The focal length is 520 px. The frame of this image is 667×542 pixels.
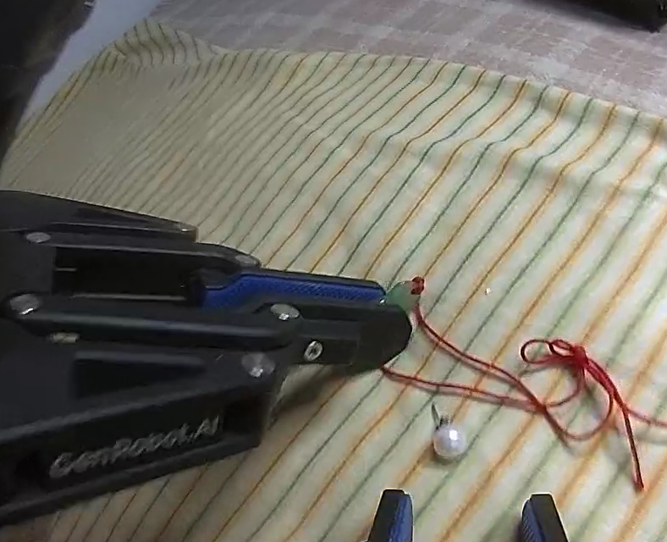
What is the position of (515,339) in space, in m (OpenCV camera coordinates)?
(0.051, 0.019, 0.140)

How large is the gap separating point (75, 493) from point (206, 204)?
16.8cm

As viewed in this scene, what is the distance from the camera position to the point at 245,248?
0.203 meters

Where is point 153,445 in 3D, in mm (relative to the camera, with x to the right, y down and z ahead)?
(-32, 28, 82)

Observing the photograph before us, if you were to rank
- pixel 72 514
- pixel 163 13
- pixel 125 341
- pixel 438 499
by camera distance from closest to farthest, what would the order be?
pixel 125 341
pixel 438 499
pixel 72 514
pixel 163 13

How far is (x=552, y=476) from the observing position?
0.116 m

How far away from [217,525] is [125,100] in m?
0.285

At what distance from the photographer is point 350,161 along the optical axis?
8.06 inches

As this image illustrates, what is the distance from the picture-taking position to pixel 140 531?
0.512 feet

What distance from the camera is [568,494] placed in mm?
112

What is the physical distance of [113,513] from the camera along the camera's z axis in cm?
16.4

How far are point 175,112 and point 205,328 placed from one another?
21.6cm

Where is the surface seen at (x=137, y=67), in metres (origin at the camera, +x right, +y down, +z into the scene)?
(-0.153, -0.155, 0.353)

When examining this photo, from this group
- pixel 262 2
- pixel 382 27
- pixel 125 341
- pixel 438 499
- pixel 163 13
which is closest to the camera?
pixel 125 341

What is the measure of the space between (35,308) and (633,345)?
146mm

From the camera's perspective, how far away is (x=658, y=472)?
105mm

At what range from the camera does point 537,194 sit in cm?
16.4

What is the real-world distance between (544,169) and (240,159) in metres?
0.132

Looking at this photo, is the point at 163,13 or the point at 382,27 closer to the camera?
the point at 382,27

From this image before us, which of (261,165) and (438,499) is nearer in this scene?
(438,499)

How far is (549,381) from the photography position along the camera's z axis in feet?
0.426

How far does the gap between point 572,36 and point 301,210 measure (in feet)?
0.486

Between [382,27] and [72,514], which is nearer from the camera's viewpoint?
[72,514]
